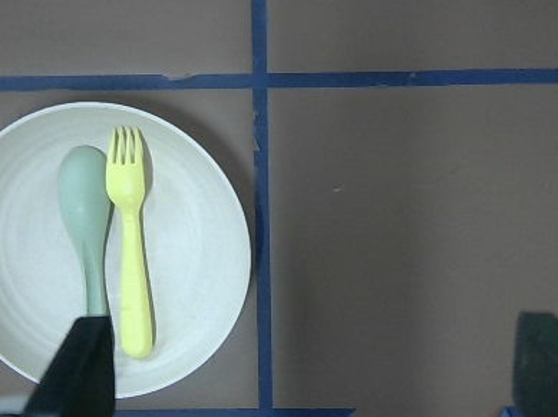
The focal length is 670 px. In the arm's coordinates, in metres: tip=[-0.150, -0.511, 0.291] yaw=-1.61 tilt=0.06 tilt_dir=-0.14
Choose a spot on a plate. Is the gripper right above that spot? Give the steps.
Plate: pixel (10, 242)
Spot straight below the gripper: (288, 162)
Offset right in the image ~ -0.189 m
Offset up in the image ~ -0.052 m
Image right, in the arm's axes = (cos(yaw), sin(yaw)) = (cos(-1.61), sin(-1.61)) = (-0.039, -0.999)
Image up, in the arm's axes = (-sin(yaw), cos(yaw)) = (0.999, -0.039)
Move = offset right * image right + offset up * image up = -0.189 * (-0.039, -0.999) + (-0.052) * (0.999, -0.039) = (-0.045, 0.191) m
Target = tip + move = (-0.150, -0.511) + (-0.045, 0.191) = (-0.195, -0.320) m
Distance to move = sqrt((-0.045)**2 + 0.191**2) = 0.196 m
Lined up (within 0.02 m)? 0.196 >= 0.02, so no
